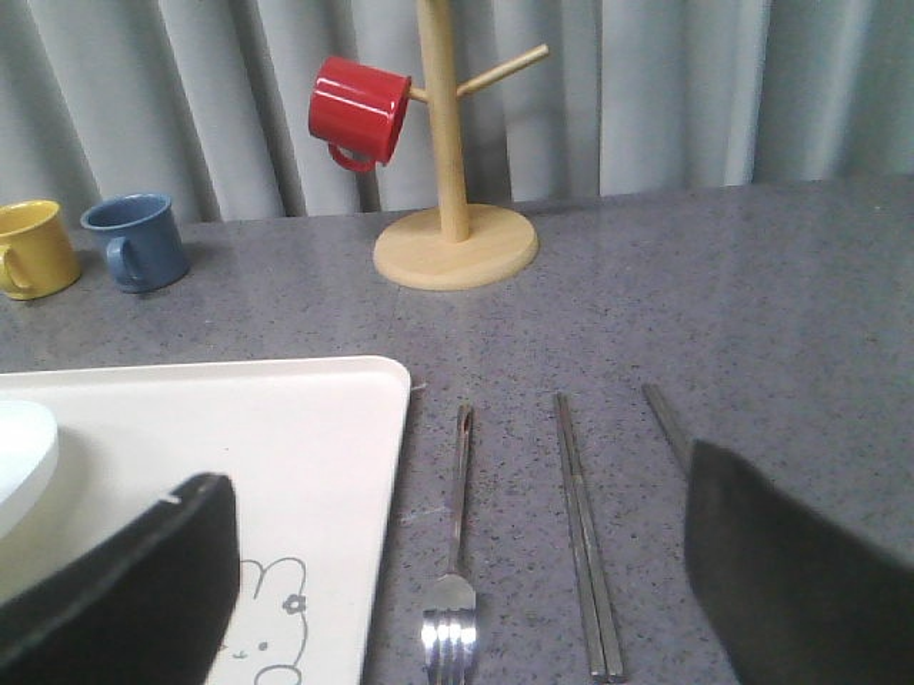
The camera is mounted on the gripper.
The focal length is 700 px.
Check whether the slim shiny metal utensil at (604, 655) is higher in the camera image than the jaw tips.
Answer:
no
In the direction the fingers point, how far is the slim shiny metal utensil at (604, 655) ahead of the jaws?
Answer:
13.8 centimeters
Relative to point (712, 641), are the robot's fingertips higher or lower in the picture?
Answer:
higher
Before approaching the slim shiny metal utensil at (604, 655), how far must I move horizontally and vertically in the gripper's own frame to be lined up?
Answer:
6.1 centimeters to the right / 16.9 centimeters down
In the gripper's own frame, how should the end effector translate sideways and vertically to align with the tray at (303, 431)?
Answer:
9.9 centimeters to the left / 14.8 centimeters down
